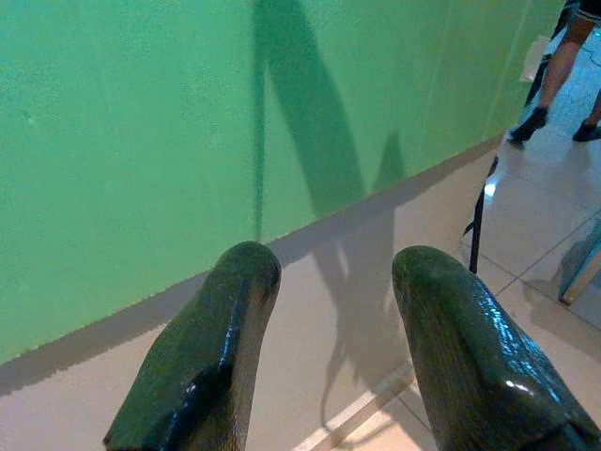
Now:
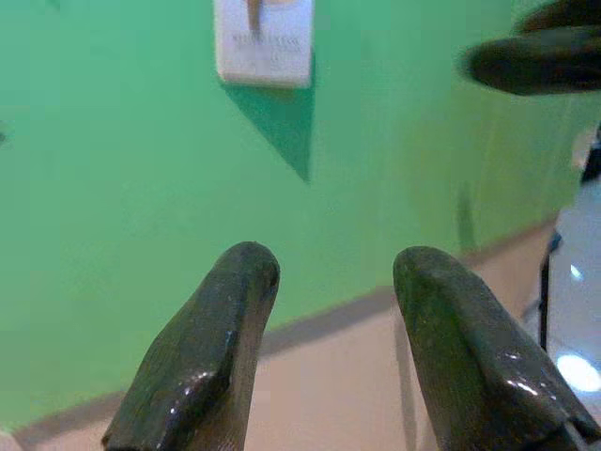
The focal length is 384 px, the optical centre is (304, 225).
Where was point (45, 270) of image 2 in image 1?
out of view
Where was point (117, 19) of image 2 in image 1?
out of view
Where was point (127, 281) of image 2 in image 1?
out of view
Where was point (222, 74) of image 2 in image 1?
out of view
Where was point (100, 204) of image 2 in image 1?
out of view
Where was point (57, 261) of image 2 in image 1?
out of view
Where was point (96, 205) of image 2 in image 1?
out of view
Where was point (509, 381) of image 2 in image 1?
on the gripper
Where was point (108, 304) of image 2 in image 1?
out of view
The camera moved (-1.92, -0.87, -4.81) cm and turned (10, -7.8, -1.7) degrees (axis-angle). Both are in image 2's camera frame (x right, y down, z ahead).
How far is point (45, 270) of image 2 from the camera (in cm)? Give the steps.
In image 1: out of view, so can't triangulate
Estimated depth: about 21.0 cm
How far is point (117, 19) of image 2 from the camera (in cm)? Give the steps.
In image 1: out of view, so can't triangulate
Estimated depth: about 17.8 cm
